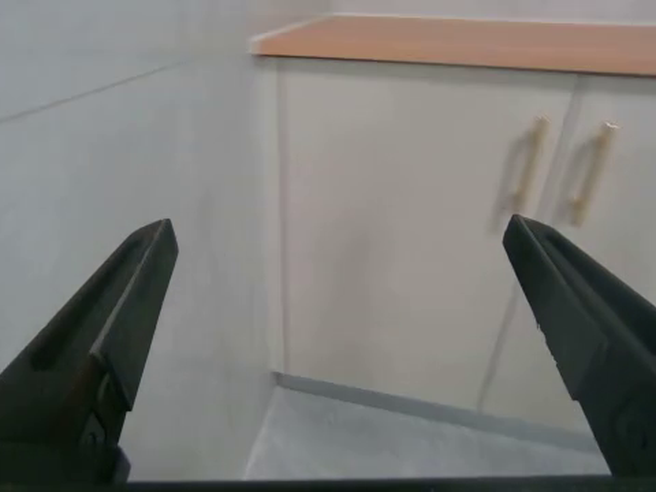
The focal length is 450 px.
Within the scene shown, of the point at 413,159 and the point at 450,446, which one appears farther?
the point at 450,446

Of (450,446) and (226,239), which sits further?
(450,446)

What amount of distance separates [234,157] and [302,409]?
0.635m

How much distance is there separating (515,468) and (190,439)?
701mm

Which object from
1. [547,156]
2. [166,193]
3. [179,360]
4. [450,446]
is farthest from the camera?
[450,446]

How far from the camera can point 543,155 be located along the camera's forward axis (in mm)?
635

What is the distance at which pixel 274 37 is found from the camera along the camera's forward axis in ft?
2.061

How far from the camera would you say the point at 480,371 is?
856 mm

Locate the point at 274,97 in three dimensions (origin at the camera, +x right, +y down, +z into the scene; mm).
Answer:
(-84, -226, 672)

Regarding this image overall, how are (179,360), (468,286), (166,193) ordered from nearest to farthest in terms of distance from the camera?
(166,193)
(179,360)
(468,286)

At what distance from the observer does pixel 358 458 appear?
93.0 cm

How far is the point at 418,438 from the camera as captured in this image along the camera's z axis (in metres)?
0.982

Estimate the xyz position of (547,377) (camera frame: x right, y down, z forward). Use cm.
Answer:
(40.5, 24.5, 83.4)

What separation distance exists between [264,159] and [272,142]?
32 mm

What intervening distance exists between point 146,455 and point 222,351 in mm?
204

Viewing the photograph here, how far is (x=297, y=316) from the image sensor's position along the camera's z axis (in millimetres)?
871

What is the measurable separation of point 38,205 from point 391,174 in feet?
1.611

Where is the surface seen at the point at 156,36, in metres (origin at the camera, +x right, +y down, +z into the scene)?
(-0.177, -0.215, 0.445)

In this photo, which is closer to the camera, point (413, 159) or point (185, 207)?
point (185, 207)

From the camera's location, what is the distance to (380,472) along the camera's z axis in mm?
905

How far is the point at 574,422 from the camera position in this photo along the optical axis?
0.877m

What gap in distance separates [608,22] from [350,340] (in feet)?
2.667

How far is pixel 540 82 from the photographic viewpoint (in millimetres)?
587
